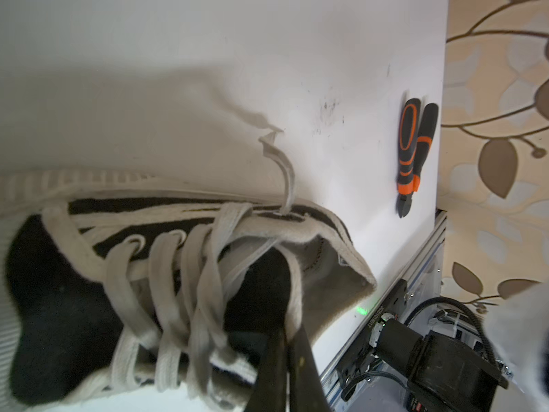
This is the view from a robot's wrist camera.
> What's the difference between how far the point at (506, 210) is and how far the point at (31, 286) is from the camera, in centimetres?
The point at (506, 210) is 33.5 cm farther back.
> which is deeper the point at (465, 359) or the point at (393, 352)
That would be the point at (393, 352).
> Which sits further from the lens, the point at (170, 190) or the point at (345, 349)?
Looks like the point at (345, 349).
